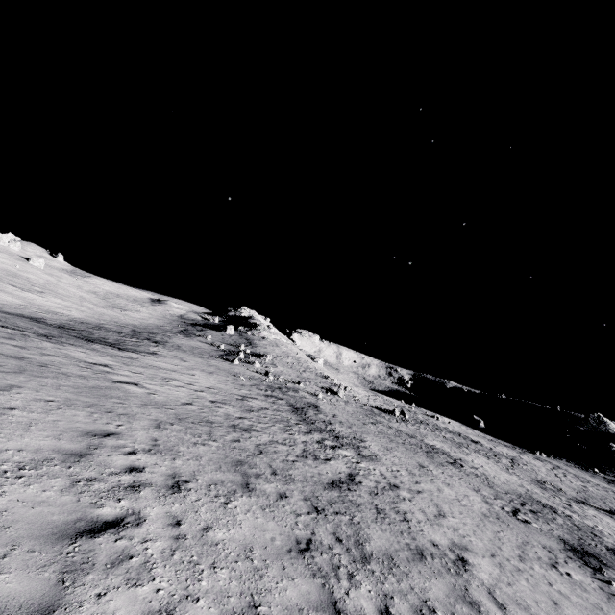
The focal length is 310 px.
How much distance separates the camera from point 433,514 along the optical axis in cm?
1263

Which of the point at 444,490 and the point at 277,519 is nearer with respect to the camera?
the point at 277,519

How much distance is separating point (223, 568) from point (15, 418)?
6004 millimetres

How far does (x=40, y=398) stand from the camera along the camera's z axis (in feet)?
29.1

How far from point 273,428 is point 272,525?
10.6 meters

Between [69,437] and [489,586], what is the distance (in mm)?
11386

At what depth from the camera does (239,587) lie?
4.68 meters

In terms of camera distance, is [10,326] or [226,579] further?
[10,326]

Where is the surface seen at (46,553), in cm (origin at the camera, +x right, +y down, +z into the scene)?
(-333, 315, 393)

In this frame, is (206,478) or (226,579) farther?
(206,478)

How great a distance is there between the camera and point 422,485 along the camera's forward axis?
16.8 m

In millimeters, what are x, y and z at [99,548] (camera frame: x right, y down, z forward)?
(-2952, 3416, 4363)

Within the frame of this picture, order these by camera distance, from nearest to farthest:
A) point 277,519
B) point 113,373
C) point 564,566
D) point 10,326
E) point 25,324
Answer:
1. point 277,519
2. point 564,566
3. point 113,373
4. point 10,326
5. point 25,324

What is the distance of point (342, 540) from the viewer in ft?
25.1

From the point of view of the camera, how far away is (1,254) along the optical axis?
67750 mm

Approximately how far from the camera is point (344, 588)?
5738 mm

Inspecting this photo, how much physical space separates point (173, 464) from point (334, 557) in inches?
178

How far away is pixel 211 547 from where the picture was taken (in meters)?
5.39

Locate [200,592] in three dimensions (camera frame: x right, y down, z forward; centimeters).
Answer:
(-149, 397, 429)

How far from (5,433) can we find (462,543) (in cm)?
1353

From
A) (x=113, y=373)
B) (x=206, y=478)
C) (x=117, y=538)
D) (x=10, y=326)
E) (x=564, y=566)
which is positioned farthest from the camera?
(x=10, y=326)

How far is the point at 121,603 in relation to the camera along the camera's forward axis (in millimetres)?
3648

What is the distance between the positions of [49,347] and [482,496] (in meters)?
26.6
